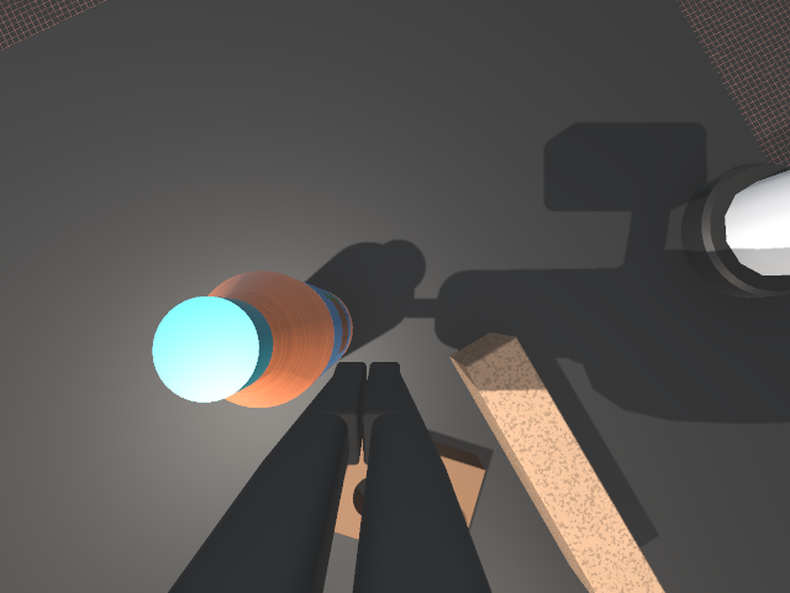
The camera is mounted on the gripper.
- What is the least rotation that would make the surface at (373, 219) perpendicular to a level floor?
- 90°
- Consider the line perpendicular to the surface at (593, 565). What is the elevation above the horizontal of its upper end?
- 90°
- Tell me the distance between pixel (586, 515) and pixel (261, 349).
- 197 mm
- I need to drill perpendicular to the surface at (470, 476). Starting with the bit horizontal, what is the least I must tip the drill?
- 90°
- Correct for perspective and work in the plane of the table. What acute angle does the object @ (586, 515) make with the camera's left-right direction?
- 60°
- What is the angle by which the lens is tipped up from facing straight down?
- 3°
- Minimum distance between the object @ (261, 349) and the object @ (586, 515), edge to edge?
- 68 mm
